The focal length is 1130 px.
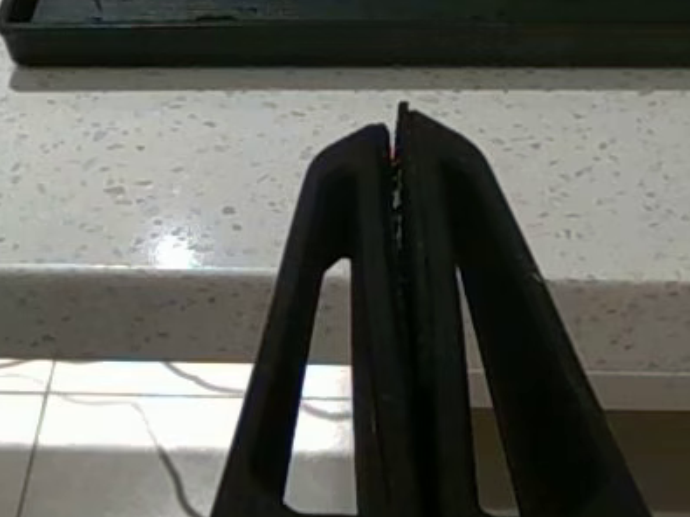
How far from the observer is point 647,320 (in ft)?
1.009

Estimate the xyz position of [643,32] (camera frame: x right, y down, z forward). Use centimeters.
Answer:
(9.2, -7.1, 35.0)

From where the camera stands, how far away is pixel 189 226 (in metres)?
0.309

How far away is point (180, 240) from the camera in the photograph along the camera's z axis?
0.306m

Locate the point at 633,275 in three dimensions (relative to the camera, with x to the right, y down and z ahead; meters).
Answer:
(0.075, 0.004, 0.298)

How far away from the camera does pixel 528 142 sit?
334mm

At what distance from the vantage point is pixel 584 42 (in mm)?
354

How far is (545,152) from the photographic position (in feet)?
1.084

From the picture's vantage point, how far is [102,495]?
116.6 centimetres

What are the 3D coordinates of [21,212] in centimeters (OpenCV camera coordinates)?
(-9.2, -1.3, 31.4)

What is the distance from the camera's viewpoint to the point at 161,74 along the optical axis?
35.7 centimetres

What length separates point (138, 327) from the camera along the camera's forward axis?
304mm
